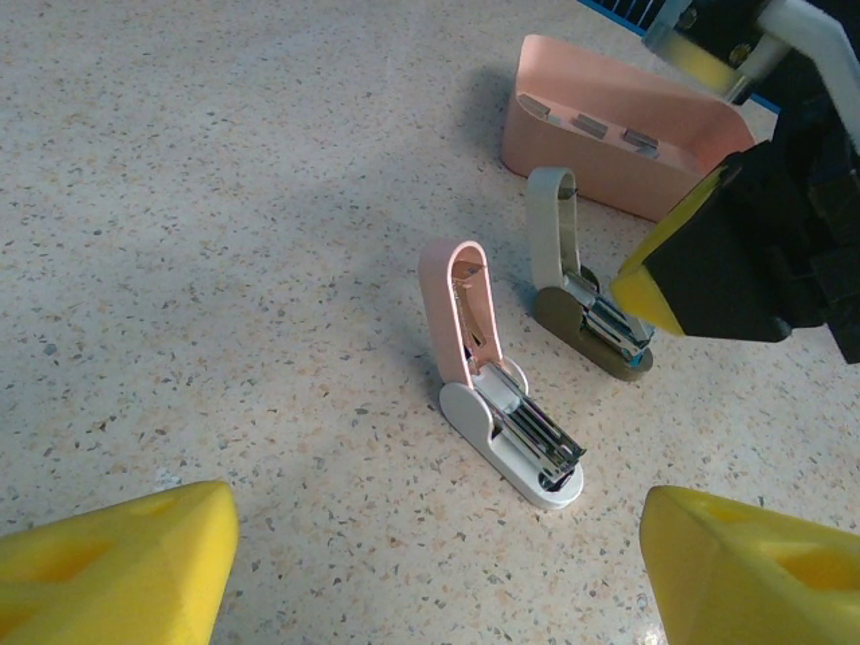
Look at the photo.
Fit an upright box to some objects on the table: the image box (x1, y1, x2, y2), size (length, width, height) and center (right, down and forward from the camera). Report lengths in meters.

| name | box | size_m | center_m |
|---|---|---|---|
| pink and white stapler | [419, 239, 585, 509] | [0.096, 0.028, 0.066] | [0.028, 0.021, 0.198] |

